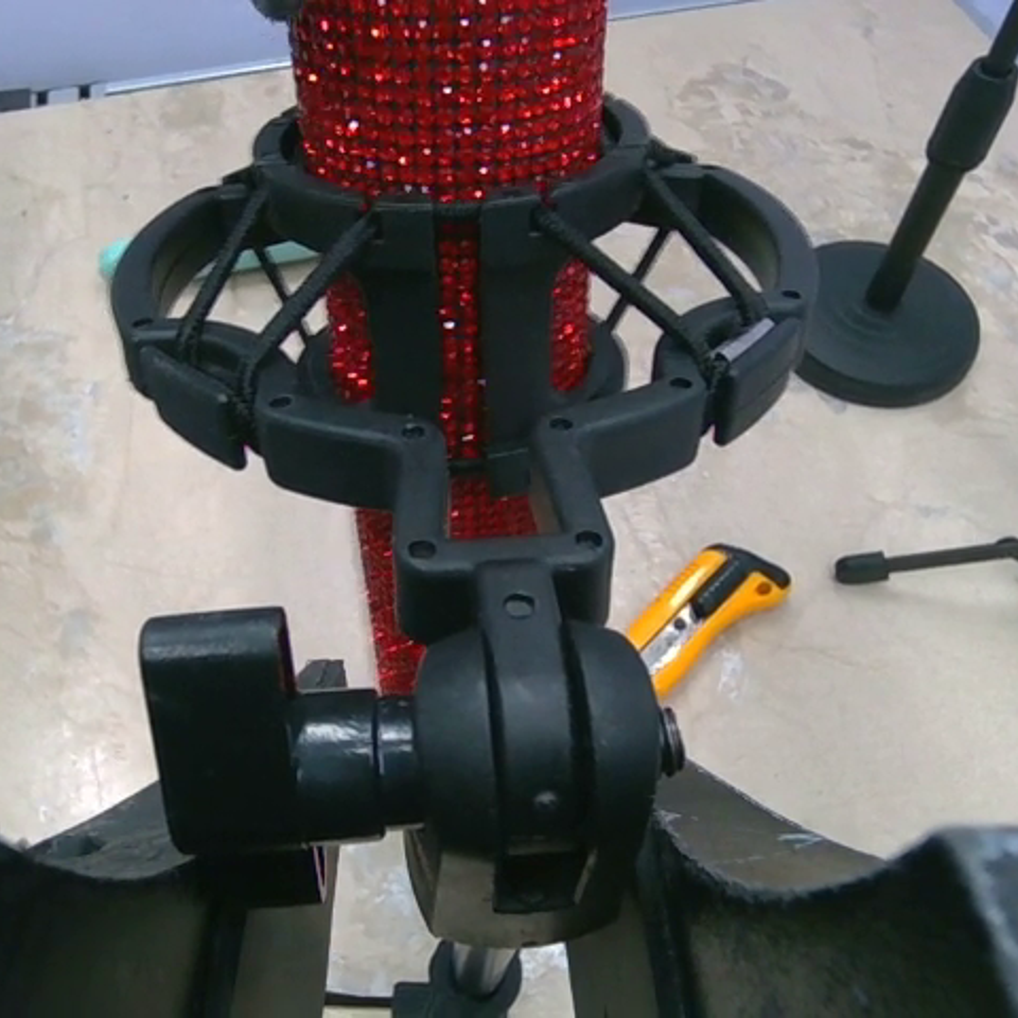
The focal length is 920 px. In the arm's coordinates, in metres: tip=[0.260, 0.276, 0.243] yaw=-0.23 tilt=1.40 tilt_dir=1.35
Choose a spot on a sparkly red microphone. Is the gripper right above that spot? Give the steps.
Sparkly red microphone: at (452, 96)
Going straight down, the gripper lands at: (448, 684)
Error right in the picture ~ 0.002 m
Error up in the picture ~ 0.031 m
Picture right, in the arm's axes = (cos(yaw), sin(yaw)) = (cos(-0.23), sin(-0.23)) = (0.974, -0.228)
Picture up, in the arm's axes = (-sin(yaw), cos(yaw)) = (0.228, 0.974)
Move = error right * picture right + error up * picture up = 0.002 * (0.974, -0.228) + 0.031 * (0.228, 0.974) = (0.009, 0.030) m
New position = tip + move = (0.260, 0.276) + (0.009, 0.030) = (0.269, 0.306) m
Length of the move = sqrt(0.009**2 + 0.030**2) = 0.031 m
Lined up (within 0.02 m)? 0.031 >= 0.02, so no
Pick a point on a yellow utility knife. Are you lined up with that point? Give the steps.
Yellow utility knife: at (732, 584)
Going straight down, the gripper lands at: (448, 684)
Error right in the picture ~ 0.116 m
Error up in the picture ~ 0.136 m
Picture right, in the arm's axes = (cos(yaw), sin(yaw)) = (cos(-0.23), sin(-0.23)) = (0.974, -0.228)
Picture up, in the arm's axes = (-sin(yaw), cos(yaw)) = (0.228, 0.974)
Move = error right * picture right + error up * picture up = 0.116 * (0.974, -0.228) + 0.136 * (0.228, 0.974) = (0.144, 0.106) m
New position = tip + move = (0.260, 0.276) + (0.144, 0.106) = (0.404, 0.382) m
Length of the move = sqrt(0.144**2 + 0.106**2) = 0.179 m
Lined up (within 0.02 m)? 0.179 >= 0.02, so no
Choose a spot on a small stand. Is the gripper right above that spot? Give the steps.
Small stand: at (896, 323)
Going straight down, the gripper lands at: (448, 684)
Error right in the picture ~ 0.225 m
Error up in the picture ~ 0.287 m
Picture right, in the arm's axes = (cos(yaw), sin(yaw)) = (cos(-0.23), sin(-0.23)) = (0.974, -0.228)
Picture up, in the arm's axes = (-sin(yaw), cos(yaw)) = (0.228, 0.974)
Move = error right * picture right + error up * picture up = 0.225 * (0.974, -0.228) + 0.287 * (0.228, 0.974) = (0.285, 0.228) m
New position = tip + move = (0.260, 0.276) + (0.285, 0.228) = (0.545, 0.504) m
Length of the move = sqrt(0.285**2 + 0.228**2) = 0.365 m
Lined up (within 0.02 m)? 0.365 >= 0.02, so no
